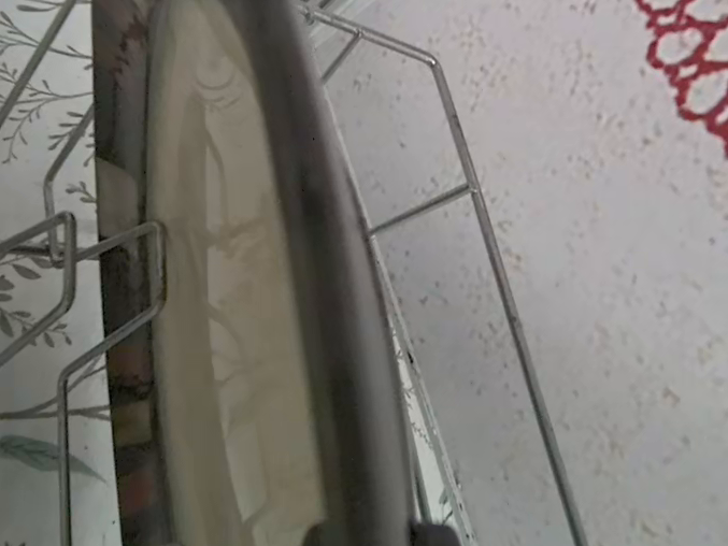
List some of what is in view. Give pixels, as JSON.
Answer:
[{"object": "dark-rimmed plate", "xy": [232, 254]}]

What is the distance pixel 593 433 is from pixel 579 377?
29 millimetres

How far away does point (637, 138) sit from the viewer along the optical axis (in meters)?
0.383

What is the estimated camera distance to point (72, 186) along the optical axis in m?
0.296

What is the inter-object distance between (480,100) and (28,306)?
0.934 feet

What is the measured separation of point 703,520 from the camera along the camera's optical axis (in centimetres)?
38.3

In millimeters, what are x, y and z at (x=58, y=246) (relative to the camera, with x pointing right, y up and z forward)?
(-116, 11, 280)

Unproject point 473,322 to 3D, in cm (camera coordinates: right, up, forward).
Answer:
(7.0, -2.6, 46.1)

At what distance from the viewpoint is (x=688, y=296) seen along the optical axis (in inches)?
14.78

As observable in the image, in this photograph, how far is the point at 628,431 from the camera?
0.404 meters

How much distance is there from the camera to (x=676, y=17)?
0.362 meters

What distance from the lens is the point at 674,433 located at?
0.388 metres

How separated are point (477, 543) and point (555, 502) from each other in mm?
63

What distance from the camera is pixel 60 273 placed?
0.921 ft
